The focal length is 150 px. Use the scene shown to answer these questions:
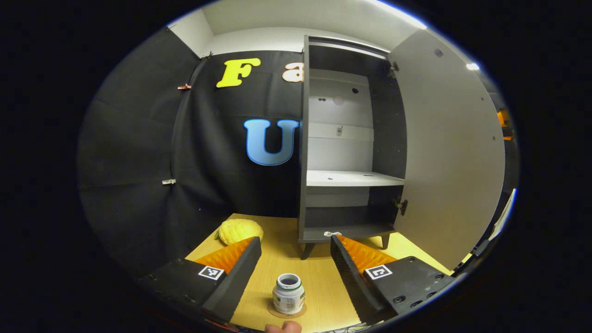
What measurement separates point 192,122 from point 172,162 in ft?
1.02

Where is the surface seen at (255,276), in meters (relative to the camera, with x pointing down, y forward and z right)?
(0.386, 0.331, -0.123)

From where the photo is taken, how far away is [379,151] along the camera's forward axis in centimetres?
59.6

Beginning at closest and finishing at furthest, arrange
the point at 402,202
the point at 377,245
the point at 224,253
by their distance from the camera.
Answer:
the point at 224,253 → the point at 402,202 → the point at 377,245

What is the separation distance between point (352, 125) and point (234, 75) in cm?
84.1

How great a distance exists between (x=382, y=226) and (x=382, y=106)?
58.3cm

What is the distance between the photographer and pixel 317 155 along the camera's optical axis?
26.02 inches

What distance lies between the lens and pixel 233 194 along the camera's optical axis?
2.720 feet

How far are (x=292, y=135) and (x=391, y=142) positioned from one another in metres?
0.52

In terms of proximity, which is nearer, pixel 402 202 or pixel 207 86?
pixel 402 202

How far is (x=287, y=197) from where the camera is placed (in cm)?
84.9

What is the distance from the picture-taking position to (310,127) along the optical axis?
0.64 m

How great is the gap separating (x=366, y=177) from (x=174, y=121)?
43.82 inches

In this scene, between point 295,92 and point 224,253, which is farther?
point 295,92

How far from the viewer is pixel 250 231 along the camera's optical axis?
1.543ft

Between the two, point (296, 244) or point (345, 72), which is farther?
point (345, 72)

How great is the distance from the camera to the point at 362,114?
25.56 inches

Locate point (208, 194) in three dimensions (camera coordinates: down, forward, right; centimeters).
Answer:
(19.2, 81.3, -54.4)

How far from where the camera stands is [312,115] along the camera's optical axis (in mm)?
645

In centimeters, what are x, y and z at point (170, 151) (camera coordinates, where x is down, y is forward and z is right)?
(-11.6, 67.6, -77.4)

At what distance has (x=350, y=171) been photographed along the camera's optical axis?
641mm

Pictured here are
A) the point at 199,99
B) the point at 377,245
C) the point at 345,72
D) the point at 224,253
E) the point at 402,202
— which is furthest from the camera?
the point at 199,99

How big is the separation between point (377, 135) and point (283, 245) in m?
0.70
